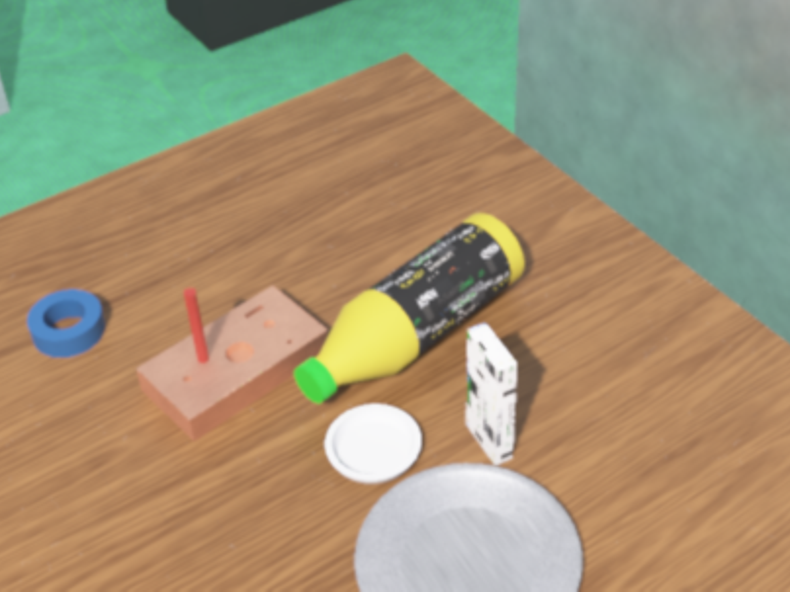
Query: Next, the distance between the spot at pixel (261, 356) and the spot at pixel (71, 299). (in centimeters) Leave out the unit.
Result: 17
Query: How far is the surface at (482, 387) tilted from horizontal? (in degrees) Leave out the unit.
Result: 90
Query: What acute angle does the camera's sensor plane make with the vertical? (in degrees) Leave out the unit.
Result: 44
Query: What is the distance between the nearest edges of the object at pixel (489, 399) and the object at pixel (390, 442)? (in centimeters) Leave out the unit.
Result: 4
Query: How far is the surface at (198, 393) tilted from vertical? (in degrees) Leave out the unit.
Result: 90
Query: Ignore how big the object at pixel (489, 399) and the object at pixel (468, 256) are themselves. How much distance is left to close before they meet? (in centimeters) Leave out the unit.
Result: 6
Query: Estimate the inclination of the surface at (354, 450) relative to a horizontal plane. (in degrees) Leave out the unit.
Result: 0
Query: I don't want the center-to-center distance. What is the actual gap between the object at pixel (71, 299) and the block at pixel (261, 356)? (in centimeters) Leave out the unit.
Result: 6
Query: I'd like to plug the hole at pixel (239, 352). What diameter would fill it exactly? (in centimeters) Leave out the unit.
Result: 2
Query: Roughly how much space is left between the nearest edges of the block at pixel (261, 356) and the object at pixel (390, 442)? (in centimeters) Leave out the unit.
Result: 6
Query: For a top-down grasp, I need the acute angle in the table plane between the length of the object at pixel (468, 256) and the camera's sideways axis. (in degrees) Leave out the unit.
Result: 45
